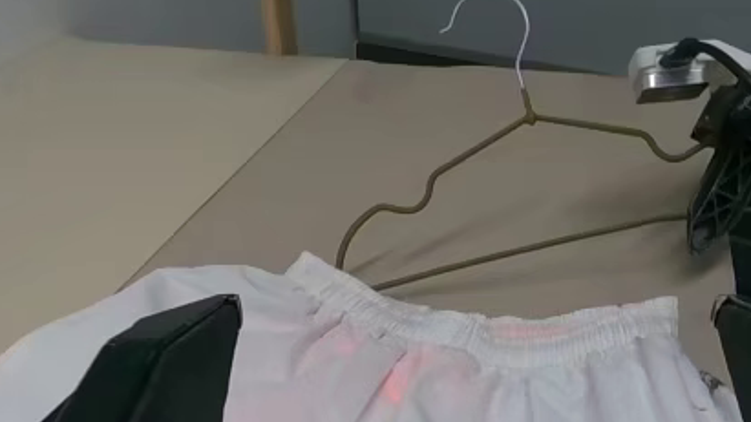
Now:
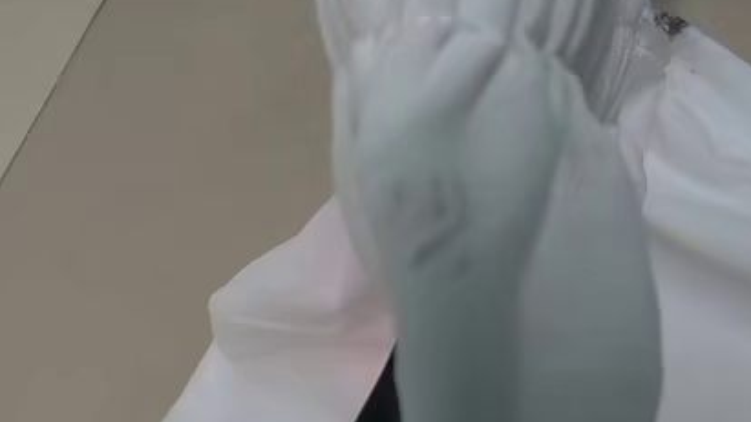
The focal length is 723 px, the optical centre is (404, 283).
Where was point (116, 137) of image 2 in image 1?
hidden
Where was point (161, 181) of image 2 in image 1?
hidden
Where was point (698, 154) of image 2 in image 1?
out of view
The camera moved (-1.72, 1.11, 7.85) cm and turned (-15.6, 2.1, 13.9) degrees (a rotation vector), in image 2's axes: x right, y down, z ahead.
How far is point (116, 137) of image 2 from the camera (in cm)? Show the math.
Same point in image 1: hidden, so can't triangulate
Depth by eye ≈ 33.7 cm
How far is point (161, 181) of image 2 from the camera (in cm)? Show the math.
Same point in image 1: hidden, so can't triangulate
Depth by eye ≈ 31.0 cm
